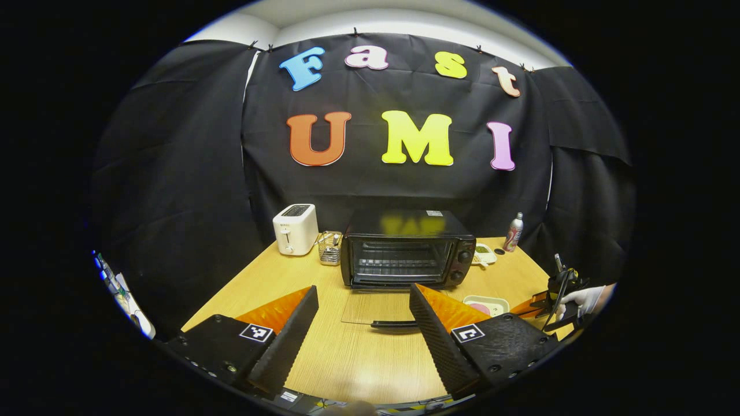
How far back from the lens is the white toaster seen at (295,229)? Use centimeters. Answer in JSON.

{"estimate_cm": 56.5}

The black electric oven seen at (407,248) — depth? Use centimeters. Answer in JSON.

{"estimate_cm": 58.0}

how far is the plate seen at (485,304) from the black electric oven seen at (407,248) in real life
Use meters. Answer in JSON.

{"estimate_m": 0.321}

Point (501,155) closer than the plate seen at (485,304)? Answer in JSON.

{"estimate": false}

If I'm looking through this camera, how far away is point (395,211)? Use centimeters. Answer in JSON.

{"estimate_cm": 56.5}

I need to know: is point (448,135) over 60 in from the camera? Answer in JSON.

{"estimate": false}

